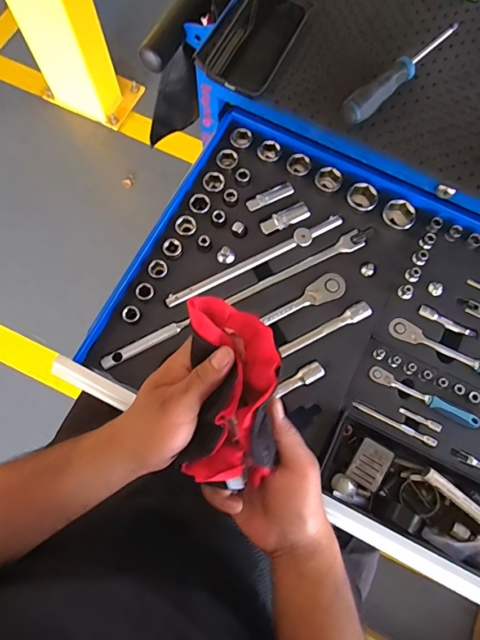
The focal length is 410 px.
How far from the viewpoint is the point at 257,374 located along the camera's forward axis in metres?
0.314

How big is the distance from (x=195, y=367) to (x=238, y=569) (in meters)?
0.233

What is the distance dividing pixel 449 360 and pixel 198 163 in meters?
0.398

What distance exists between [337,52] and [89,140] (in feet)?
4.742

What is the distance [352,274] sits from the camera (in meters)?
0.519

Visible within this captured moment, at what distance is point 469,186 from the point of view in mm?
467

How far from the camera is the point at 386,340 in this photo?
0.494 m

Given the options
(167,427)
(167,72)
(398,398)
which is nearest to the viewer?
(167,427)

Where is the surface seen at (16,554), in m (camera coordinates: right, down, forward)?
(-0.180, 0.189, 0.332)

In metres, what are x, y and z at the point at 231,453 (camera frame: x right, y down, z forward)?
(-0.007, 0.108, 0.334)

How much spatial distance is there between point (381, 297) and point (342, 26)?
0.355 m

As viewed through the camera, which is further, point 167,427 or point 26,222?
point 26,222

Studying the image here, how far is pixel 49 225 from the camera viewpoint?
1763mm

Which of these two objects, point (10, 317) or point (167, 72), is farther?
point (10, 317)

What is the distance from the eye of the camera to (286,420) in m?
0.337

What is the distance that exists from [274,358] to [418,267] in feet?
1.020

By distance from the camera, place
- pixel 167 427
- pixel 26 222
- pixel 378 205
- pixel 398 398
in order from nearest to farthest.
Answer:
pixel 167 427 < pixel 398 398 < pixel 378 205 < pixel 26 222

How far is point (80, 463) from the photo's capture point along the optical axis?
12.74 inches

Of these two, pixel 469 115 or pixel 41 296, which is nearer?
pixel 469 115

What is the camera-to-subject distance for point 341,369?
48.4cm

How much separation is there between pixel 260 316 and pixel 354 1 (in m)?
0.441

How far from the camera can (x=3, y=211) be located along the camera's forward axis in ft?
5.458

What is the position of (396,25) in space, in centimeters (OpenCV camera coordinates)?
(20.5, -38.8, 54.1)
